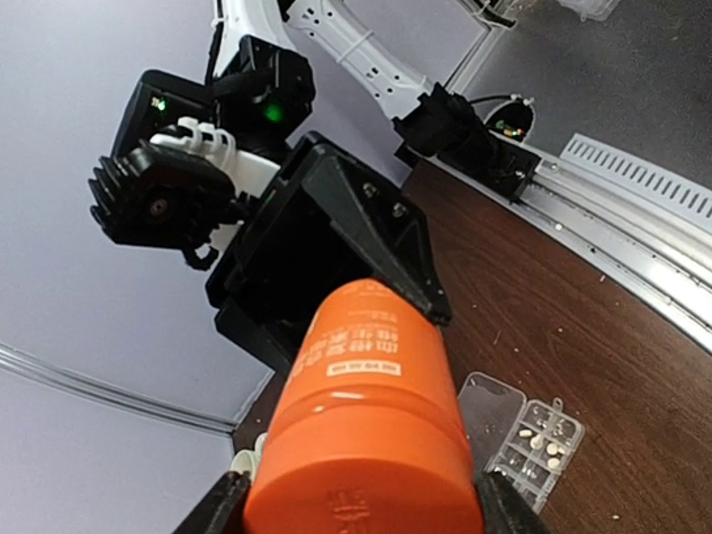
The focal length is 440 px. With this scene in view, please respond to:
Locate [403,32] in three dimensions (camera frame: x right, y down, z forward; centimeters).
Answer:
(8.2, -40.4, 68.3)

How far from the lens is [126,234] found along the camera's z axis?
0.143m

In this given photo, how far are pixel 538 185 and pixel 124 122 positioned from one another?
1.512ft

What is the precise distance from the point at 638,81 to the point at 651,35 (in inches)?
3.17

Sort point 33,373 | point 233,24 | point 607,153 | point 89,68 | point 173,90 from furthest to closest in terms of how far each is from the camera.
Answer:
1. point 33,373
2. point 89,68
3. point 607,153
4. point 233,24
5. point 173,90

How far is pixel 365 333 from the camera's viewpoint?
4.65 inches

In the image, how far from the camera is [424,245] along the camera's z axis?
7.56 inches

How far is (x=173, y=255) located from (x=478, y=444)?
594 mm

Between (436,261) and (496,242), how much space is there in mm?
102

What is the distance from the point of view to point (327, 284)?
220 mm

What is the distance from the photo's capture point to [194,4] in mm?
557

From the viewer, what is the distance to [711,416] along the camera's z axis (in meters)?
0.262

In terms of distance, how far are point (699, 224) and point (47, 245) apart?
3.022 feet

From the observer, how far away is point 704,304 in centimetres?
29.9

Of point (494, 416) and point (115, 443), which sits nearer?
point (494, 416)

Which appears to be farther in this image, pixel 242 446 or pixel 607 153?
pixel 242 446

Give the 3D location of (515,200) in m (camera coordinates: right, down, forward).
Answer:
(0.201, -0.084, 0.530)

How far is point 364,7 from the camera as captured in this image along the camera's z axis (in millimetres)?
643

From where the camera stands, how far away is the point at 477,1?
2.212 ft

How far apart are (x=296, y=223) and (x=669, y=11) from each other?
57.4cm

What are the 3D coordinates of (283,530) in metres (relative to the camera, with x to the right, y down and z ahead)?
(-0.014, 0.051, 0.075)

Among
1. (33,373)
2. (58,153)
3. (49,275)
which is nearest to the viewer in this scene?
(58,153)

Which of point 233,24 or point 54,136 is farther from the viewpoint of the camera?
point 54,136
